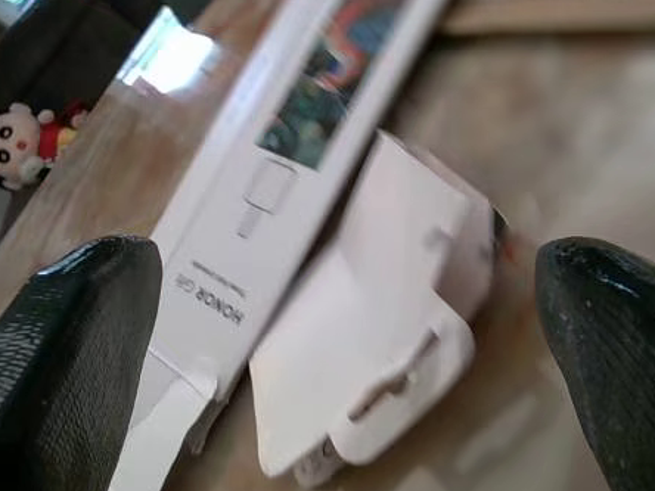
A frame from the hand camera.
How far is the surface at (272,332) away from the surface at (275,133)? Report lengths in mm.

81 millimetres

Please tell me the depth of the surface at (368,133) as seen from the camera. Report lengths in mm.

209 millimetres

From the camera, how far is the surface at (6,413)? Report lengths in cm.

5.5 centimetres

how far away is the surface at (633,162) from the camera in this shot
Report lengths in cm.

15.2 centimetres

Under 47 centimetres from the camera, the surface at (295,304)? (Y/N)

Y

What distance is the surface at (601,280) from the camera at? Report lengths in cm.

8.3 centimetres

